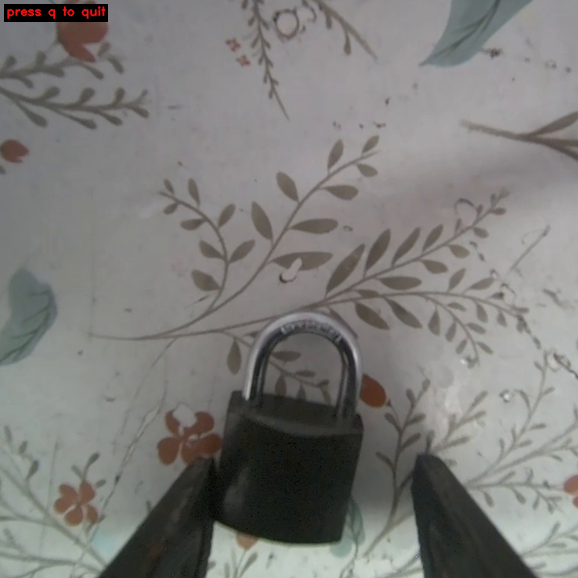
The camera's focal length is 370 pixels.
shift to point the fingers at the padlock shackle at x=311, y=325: left by 0 centimetres; up by 3 centimetres
